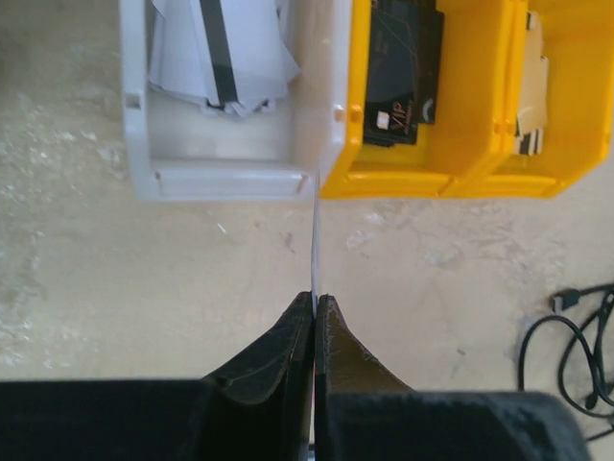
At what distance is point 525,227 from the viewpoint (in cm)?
41.6

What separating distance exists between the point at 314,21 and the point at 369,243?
0.180 metres

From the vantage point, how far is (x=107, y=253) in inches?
11.55

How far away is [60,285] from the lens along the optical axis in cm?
28.8

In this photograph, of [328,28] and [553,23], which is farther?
[553,23]

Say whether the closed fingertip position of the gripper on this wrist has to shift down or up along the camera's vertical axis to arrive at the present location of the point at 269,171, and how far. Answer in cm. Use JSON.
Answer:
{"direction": "up", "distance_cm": 6.4}

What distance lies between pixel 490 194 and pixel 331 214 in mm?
140

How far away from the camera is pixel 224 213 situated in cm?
31.3

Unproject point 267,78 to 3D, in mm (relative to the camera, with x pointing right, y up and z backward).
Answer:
(-26, 102, -280)

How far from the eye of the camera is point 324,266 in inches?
13.73

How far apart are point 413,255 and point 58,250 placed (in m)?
0.279

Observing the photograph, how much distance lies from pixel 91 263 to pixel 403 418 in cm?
30.3

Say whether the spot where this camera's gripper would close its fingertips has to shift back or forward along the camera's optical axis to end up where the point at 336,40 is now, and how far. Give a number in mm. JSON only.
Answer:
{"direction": "forward", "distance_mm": 89}

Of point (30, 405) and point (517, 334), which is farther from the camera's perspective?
point (517, 334)

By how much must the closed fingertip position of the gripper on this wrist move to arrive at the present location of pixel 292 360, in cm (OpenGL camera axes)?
(-0.7, -0.1, 6.2)

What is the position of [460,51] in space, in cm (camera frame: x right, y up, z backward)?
(11.7, 13.5, -30.3)

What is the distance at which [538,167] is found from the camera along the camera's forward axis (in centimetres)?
37.2

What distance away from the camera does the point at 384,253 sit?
14.35 inches

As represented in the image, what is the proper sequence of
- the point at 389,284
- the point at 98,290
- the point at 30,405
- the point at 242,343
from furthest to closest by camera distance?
the point at 389,284, the point at 242,343, the point at 98,290, the point at 30,405

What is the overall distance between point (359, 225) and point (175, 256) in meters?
0.149

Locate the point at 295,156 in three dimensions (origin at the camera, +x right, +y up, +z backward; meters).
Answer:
(-0.008, 0.054, -0.304)

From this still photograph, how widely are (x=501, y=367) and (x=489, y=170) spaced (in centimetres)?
25.4

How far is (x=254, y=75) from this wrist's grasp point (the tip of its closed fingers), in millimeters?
186

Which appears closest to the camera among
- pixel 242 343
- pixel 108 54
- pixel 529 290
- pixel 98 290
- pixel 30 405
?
pixel 30 405

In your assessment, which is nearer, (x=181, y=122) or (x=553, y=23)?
(x=181, y=122)

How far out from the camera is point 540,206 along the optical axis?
1.368 feet

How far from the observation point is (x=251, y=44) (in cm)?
27.3
